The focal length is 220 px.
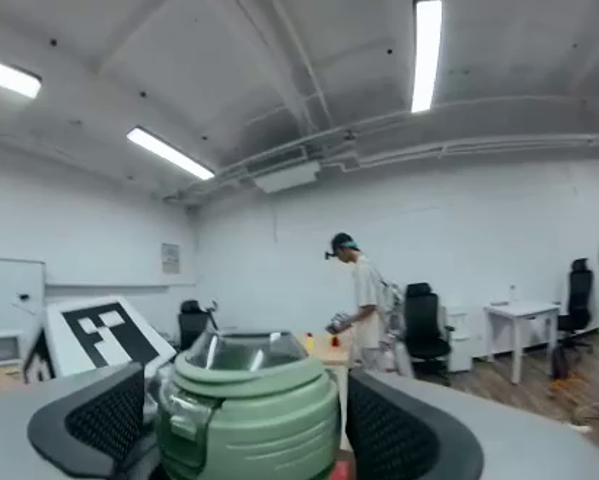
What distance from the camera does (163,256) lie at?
3.520 metres

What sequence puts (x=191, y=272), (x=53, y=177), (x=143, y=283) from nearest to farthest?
(x=53, y=177) < (x=143, y=283) < (x=191, y=272)

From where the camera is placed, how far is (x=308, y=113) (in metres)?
2.730

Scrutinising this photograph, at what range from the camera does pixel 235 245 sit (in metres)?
4.033

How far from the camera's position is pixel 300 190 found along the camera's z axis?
3801 millimetres

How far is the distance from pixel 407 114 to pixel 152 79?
10.230 ft

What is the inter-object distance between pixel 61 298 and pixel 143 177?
2288 millimetres

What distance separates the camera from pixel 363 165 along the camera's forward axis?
10.175 ft

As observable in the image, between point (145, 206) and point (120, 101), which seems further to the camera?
point (145, 206)

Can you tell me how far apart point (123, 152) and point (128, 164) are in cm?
30.4

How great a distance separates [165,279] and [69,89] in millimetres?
3244

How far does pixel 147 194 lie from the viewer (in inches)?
133.55

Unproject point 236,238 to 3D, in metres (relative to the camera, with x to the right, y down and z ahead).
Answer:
(-1.173, -0.042, 4.052)

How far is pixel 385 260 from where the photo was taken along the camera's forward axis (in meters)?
3.232

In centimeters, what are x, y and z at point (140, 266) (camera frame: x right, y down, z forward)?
(-259.5, 39.3, 299.1)

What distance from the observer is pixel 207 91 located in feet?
7.143

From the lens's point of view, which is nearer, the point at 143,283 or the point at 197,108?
the point at 197,108
